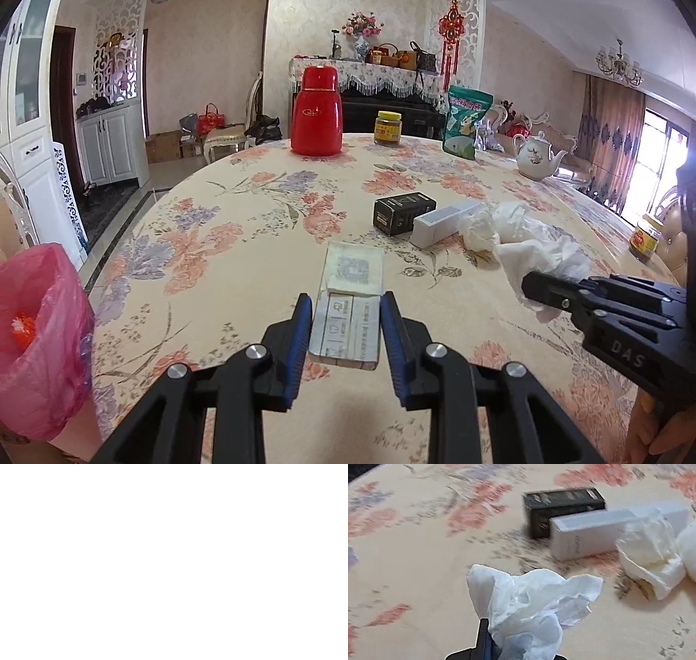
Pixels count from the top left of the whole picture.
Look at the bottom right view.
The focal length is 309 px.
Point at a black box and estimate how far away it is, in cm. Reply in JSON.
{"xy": [562, 509], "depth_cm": 31.0}
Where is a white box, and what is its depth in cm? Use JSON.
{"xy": [602, 529], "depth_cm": 28.3}
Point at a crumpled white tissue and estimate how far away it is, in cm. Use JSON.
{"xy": [532, 610], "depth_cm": 10.5}
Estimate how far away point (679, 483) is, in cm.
43.0
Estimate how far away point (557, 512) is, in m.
0.31
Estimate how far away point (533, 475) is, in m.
0.47
